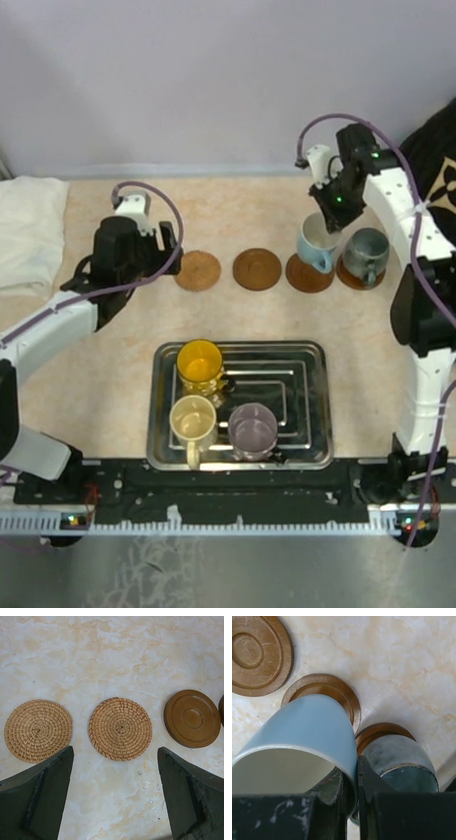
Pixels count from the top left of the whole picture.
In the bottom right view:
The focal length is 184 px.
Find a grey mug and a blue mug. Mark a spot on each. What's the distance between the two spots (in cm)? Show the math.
Grey mug: pixel (397, 756), depth ≈ 19.6 cm
Blue mug: pixel (299, 732), depth ≈ 10.3 cm
Offset across the image ≈ 7.9 cm
Depth offset = 19.6 - 10.3 = 9.3 cm
Total distance = sqrt(offset across the image^2 + depth offset^2) = sqrt(7.9^2 + 9.3^2) = 12.2 cm
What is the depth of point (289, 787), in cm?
14.8
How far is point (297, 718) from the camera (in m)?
0.117
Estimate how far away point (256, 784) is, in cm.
12.8
